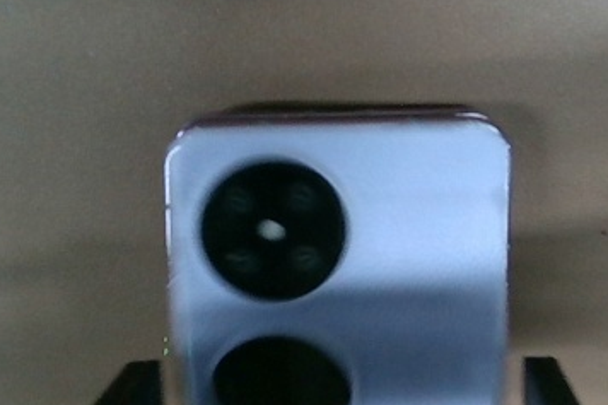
**Vertically, in the tool's frame, how far is it from the tool tip's line to the phone at x=339, y=301? Use a full sentence.**
In the wrist view, the vertical jog that puts the tool tip in line with the phone at x=339, y=301 is 1.0 inches up.

